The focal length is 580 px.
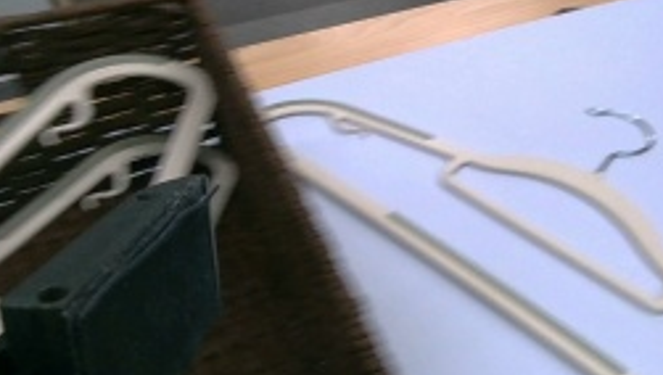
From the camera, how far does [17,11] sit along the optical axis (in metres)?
1.309

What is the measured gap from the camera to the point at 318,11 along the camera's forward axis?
174.5cm

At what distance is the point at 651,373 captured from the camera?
26.6 centimetres

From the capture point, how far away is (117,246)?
75 millimetres

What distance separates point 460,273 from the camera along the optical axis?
0.311m

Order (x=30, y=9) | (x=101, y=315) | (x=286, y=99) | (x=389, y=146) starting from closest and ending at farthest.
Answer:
(x=101, y=315) < (x=389, y=146) < (x=286, y=99) < (x=30, y=9)

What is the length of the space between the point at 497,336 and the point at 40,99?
0.245 m

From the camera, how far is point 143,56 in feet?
1.015

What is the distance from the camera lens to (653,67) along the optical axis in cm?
44.5

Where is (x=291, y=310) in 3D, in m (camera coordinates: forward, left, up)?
(0.270, 0.017, -0.056)

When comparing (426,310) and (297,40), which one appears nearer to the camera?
(426,310)

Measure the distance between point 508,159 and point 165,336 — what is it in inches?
12.83

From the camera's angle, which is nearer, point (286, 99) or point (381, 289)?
point (381, 289)

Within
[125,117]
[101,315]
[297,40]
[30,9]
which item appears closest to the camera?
[101,315]

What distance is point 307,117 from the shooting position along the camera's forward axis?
0.414m

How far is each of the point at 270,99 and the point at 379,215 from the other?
0.140 metres

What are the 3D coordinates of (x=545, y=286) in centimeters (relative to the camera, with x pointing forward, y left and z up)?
(30.5, -11.7, -5.4)

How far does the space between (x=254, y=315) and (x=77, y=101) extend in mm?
134

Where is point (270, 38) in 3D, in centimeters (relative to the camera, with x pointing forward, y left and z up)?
(164.7, 16.8, 42.4)

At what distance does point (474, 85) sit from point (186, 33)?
0.224m

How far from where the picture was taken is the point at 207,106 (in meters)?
0.310

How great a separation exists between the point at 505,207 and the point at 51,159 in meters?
0.262

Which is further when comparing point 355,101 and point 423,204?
point 355,101
